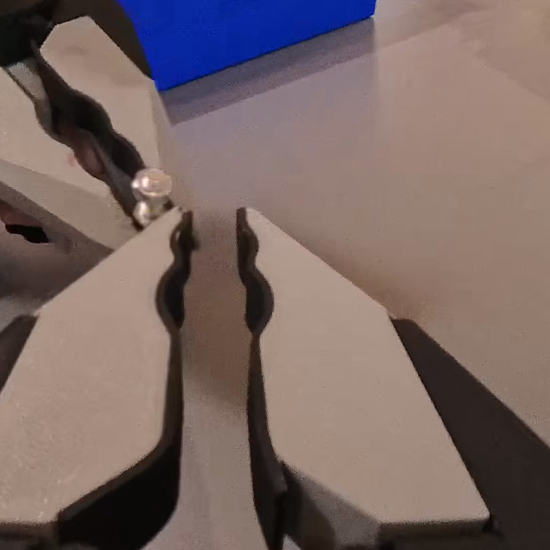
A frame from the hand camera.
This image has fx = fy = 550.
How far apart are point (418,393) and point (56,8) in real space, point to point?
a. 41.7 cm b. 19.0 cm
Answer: b. 19.0 cm
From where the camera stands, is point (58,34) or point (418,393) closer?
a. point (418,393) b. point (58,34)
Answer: a. point (418,393)
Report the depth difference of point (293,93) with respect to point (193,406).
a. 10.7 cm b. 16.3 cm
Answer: b. 16.3 cm
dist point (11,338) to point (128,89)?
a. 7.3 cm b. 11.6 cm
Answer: b. 11.6 cm
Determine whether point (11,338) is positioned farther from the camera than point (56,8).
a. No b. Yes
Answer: a. No
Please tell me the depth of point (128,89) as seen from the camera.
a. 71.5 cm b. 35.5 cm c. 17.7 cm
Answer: c. 17.7 cm
